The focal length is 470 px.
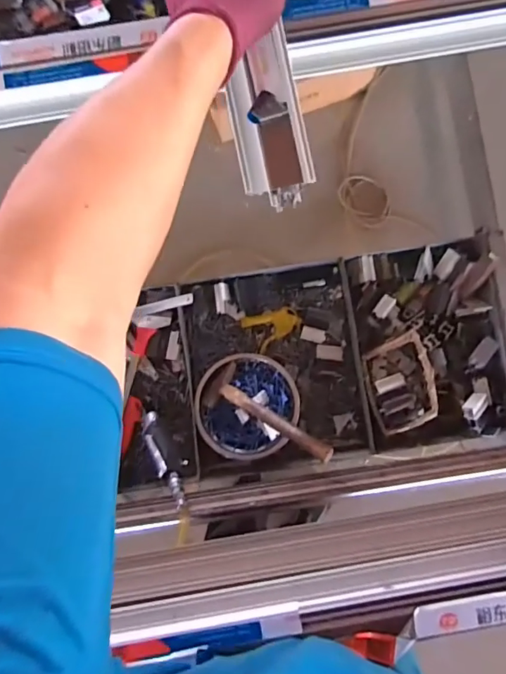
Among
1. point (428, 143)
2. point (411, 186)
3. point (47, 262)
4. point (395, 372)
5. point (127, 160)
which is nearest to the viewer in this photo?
point (47, 262)

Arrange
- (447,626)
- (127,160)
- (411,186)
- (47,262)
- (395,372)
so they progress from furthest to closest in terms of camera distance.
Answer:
(411,186) → (395,372) → (447,626) → (127,160) → (47,262)

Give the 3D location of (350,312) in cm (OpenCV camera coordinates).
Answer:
(20.4, -5.3, 97.0)

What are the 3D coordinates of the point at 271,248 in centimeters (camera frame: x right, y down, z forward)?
(6.1, -29.6, 153.5)

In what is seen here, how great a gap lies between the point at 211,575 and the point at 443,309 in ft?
2.256

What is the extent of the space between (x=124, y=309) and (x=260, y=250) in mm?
1285

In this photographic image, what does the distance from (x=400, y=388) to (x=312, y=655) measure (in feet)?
2.048

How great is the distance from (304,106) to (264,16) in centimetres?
113.9

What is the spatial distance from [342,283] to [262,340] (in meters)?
0.207

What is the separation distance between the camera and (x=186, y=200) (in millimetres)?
1416

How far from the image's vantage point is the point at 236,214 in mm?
1490

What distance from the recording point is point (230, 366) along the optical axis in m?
0.965

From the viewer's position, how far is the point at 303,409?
101.8cm

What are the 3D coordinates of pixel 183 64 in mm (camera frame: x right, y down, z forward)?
(-46, -180, 305)

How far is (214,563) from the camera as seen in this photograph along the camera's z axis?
575 mm

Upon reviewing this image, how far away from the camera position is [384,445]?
3.046ft

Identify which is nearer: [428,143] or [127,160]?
[127,160]

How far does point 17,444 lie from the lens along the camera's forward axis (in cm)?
20.6

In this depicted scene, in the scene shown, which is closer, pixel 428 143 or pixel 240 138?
pixel 240 138

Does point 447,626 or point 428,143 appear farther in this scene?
point 428,143

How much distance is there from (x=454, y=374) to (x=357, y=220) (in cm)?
71.4

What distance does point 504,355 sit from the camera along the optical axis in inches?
36.16

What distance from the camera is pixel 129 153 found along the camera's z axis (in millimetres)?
268
